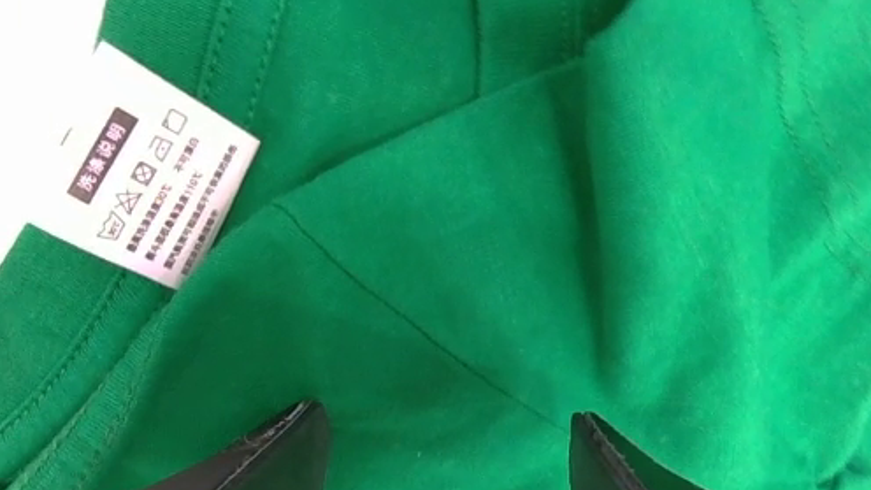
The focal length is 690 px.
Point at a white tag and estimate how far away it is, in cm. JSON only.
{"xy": [151, 169], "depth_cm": 12.0}
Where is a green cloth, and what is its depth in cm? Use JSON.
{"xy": [687, 178], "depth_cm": 14.6}
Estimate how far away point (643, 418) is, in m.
0.167
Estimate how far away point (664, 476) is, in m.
0.102
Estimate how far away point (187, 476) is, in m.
0.101
